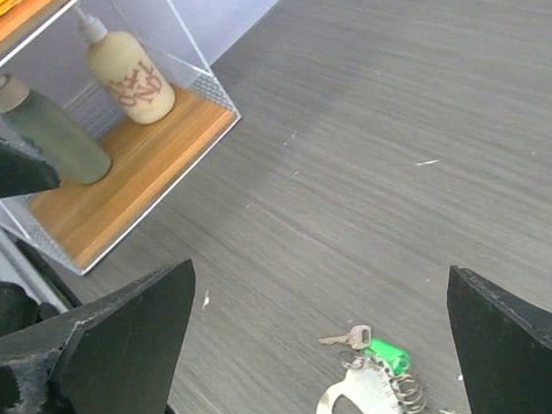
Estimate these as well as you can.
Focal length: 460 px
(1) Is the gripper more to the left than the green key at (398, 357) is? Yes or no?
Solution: yes
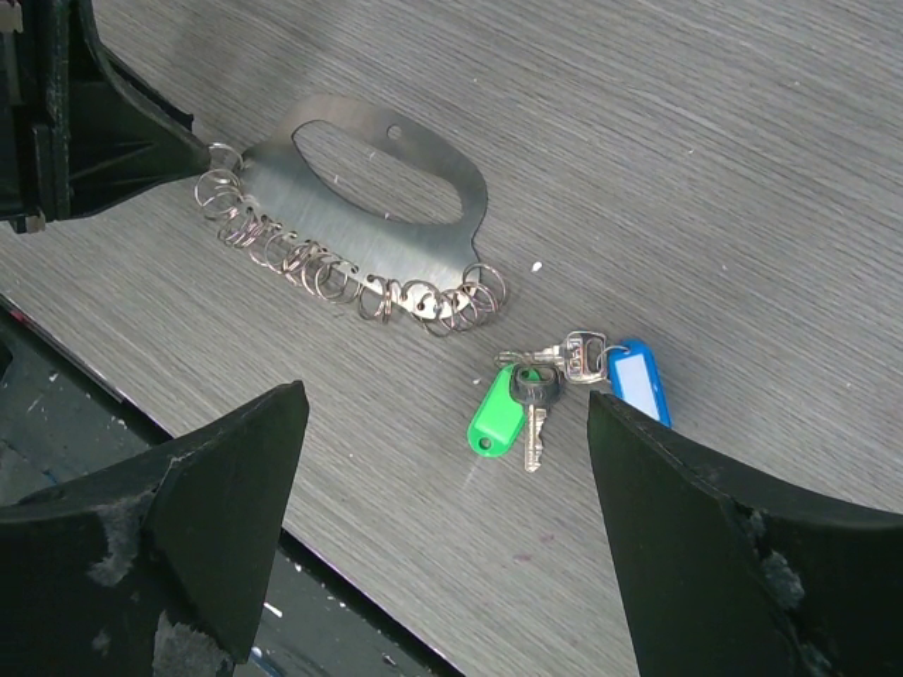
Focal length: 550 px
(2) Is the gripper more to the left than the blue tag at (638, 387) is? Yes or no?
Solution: yes
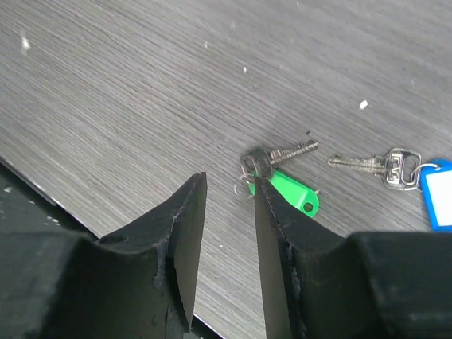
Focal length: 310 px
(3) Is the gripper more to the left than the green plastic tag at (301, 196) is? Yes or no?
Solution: yes
